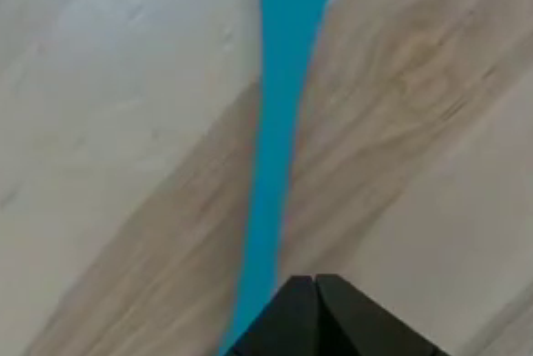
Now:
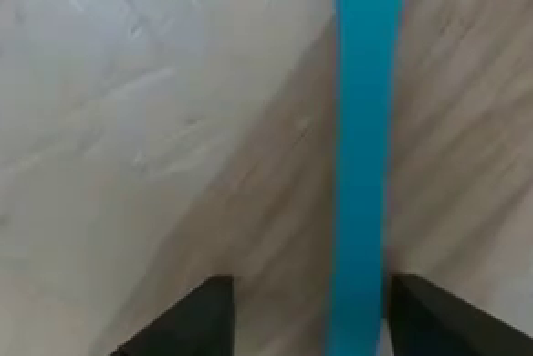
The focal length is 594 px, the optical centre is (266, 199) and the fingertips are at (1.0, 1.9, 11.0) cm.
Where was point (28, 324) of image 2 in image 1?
[20, 271]
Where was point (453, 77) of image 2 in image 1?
[339, 124]
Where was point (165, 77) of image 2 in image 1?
[140, 103]
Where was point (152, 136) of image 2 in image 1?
[127, 141]
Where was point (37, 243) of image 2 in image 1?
[35, 211]
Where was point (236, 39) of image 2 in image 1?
[192, 82]
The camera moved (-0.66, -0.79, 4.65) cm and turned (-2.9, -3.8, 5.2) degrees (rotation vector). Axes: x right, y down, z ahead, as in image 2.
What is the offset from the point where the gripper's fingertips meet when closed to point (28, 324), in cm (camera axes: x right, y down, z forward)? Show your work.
In image 1: (20, 271)
Lens distortion: small
Corrected for the turn = (20, 271) rotated by (2.9, 3.8, -5.2) degrees = (72, 259)
Shift in y = 259 - 324 = -65 px
Pixels from centre = 259 - 199 = 60 px
Depth = (focal length * move down - pixels from centre * move ahead) / shift = (594 * (-0.79) - 60 * 4.65) / (-65) = (-469.26 - 279) / (-65) = -748.26 / (-65) = 11.5 cm
Right of the camera = (x - centre x) * depth / focal length = (28 - 266) * 11.5 / 594 = -4.6 cm
Down from the camera = (y - centre y) * depth / focal length = (324 - 199) * 11.5 / 594 = 2.4 cm
From the fingertips = (right, down, depth) - fingertips = (-4.6, 2.4, 11.5) - (1.0, 1.9, 11.0) = (-5.6, 0.5, 0.5) cm
Between the fingers? no
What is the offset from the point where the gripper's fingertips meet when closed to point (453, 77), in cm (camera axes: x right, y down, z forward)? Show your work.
In image 1: (339, 124)
Lens distortion: small
Corrected for the turn = (339, 124) rotated by (2.9, 3.8, -5.2) degrees = (371, 84)
Shift in x = 371 - 453 = -82 px
Pixels from centre = 371 - 266 = 105 px
Depth = (focal length * move right - pixels from centre * move ahead) / shift = (594 * (-0.66) - 105 * 4.65) / (-82) = (-392.04 - 488.25) / (-82) = -880.29 / (-82) = 10.7 cm
Right of the camera = (x - centre x) * depth / focal length = (453 - 266) * 10.7 / 594 = 3.4 cm
Down from the camera = (y - centre y) * depth / focal length = (77 - 199) * 10.7 / 594 = -2.2 cm
From the fingertips = (right, down, depth) - fingertips = (3.4, -2.2, 10.7) - (1.0, 1.9, 11.0) = (2.4, -4.1, -0.3) cm
Between the fingers? no
